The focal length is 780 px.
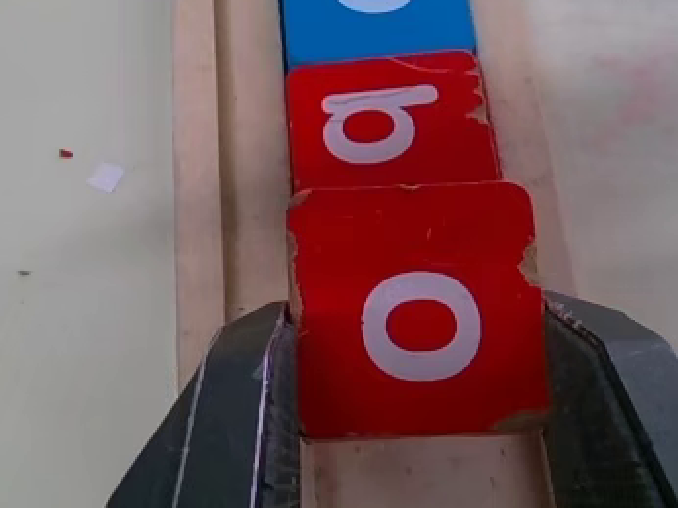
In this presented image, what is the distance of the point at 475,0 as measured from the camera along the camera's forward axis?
0.14m

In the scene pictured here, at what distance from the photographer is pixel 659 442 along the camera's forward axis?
0.214ft

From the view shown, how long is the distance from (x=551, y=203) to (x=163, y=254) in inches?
2.51

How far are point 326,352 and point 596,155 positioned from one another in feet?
0.21

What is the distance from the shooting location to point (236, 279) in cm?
12.1

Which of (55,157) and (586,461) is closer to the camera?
(586,461)

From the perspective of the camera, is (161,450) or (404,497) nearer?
(161,450)

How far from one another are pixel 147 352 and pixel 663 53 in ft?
0.34

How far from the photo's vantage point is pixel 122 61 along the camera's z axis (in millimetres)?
141

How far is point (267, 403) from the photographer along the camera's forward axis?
7.2 centimetres

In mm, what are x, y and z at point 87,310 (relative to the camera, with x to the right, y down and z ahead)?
(-40, 9, 122)

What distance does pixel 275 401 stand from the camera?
0.07 meters

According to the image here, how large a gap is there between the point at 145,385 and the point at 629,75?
0.10 m

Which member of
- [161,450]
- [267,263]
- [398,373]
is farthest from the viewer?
[267,263]

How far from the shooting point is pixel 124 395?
117 mm

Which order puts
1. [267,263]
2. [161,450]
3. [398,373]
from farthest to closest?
[267,263]
[398,373]
[161,450]

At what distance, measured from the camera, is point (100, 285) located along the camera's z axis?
0.12m

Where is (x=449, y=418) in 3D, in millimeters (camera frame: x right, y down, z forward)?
(13, 20, 93)

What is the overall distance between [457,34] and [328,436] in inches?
2.90

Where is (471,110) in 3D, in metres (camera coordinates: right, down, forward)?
(0.021, -0.023, 0.125)

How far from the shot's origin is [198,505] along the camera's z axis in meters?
0.06

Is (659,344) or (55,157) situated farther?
(55,157)
